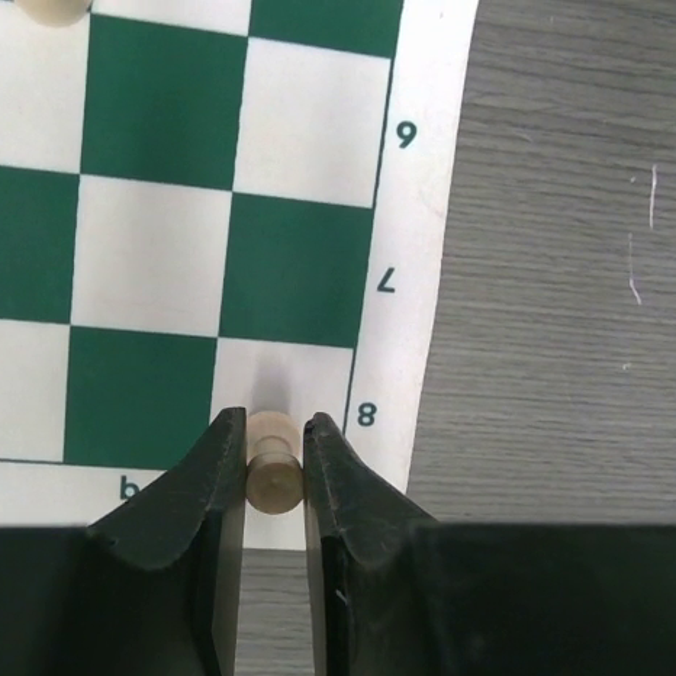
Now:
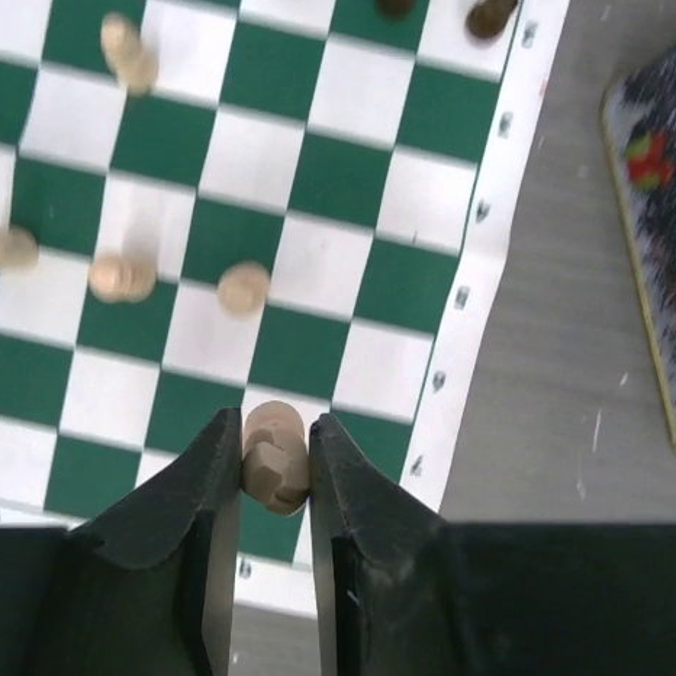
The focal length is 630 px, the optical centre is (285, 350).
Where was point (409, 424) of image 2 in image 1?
[368, 205]
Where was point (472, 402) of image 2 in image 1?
[461, 161]
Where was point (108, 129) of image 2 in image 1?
out of view
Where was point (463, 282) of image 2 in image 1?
out of view
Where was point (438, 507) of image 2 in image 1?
[426, 344]
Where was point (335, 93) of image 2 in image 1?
out of view
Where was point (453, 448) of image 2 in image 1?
[439, 247]
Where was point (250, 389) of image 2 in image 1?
[90, 181]
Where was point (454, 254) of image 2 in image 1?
out of view
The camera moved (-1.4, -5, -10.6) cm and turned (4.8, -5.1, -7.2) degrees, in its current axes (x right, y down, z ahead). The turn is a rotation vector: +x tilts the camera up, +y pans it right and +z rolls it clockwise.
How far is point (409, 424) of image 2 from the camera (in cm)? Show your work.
In image 1: (368, 205)
Lens distortion: small
Without the rotation = (368, 205) rotated by (-4.8, 5.1, 7.2) degrees = (438, 273)
Parallax in y = 273 - 424 = -151 px
Pixels from centre = 273 - 350 = -77 px
Depth = (focal length * move down - pixels from centre * move ahead) / parallax = (630 * (-5) - (-77) * (-10.6)) / (-151) = (-3150 - 816.2) / (-151) = -3966.2 / (-151) = 26.3 cm
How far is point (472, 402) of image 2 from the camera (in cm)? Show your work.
In image 1: (461, 161)
Lens distortion: small
Without the rotation = (461, 161) rotated by (-4.8, 5.1, 7.2) degrees = (538, 239)
Parallax in y = 239 - 402 = -163 px
Pixels from centre = 239 - 350 = -111 px
Depth = (focal length * move down - pixels from centre * move ahead) / parallax = (630 * (-5) - (-111) * (-10.6)) / (-163) = (-3150 - 1176.6) / (-163) = -4326.6 / (-163) = 26.5 cm
